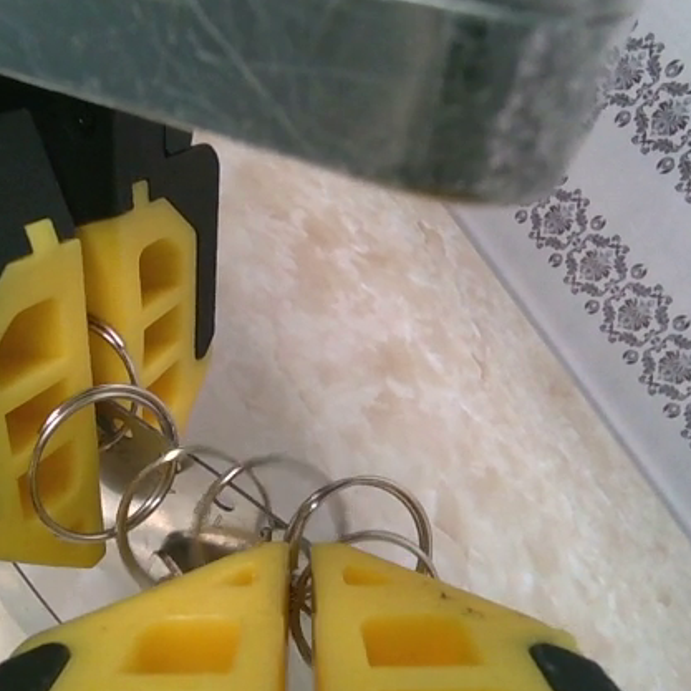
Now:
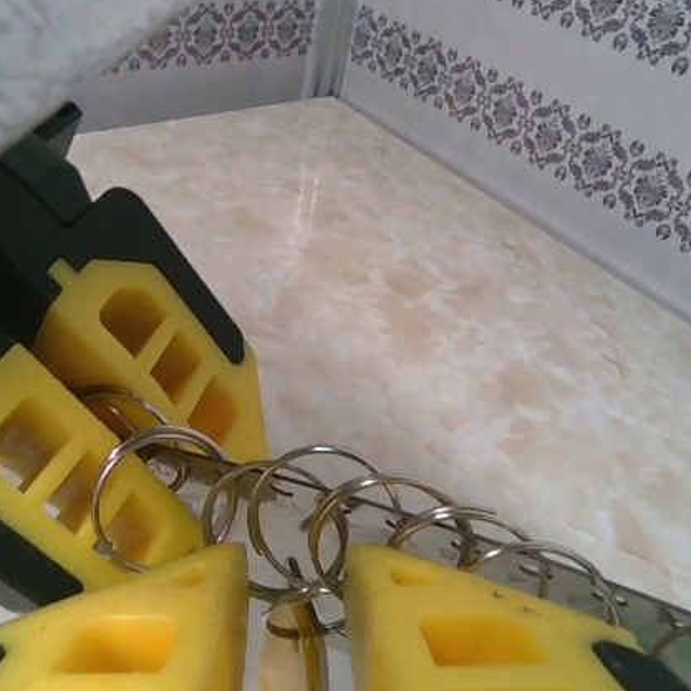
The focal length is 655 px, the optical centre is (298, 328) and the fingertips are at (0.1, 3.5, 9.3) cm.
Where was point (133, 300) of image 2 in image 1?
[166, 254]
